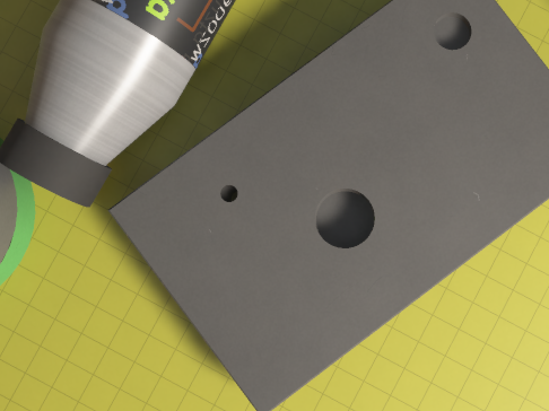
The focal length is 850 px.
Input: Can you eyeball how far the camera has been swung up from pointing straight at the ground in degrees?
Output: 6 deg.
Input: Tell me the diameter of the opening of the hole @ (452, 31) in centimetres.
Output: 1 centimeter.
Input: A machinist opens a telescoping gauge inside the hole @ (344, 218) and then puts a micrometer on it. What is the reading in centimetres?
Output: 2 centimeters.
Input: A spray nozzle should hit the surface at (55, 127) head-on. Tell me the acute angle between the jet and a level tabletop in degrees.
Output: 72 deg.
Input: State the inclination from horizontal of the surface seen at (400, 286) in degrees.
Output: 0 deg.
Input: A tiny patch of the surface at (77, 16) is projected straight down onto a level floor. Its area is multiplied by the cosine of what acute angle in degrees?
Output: 23 deg.
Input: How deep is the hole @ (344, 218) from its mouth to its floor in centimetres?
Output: 1 centimeter.
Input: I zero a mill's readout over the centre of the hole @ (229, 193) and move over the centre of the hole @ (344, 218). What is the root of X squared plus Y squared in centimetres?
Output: 3 centimeters.
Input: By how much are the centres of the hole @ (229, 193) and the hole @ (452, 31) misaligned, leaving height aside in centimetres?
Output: 8 centimeters.
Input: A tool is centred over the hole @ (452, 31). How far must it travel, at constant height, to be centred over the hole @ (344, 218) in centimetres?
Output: 6 centimeters.
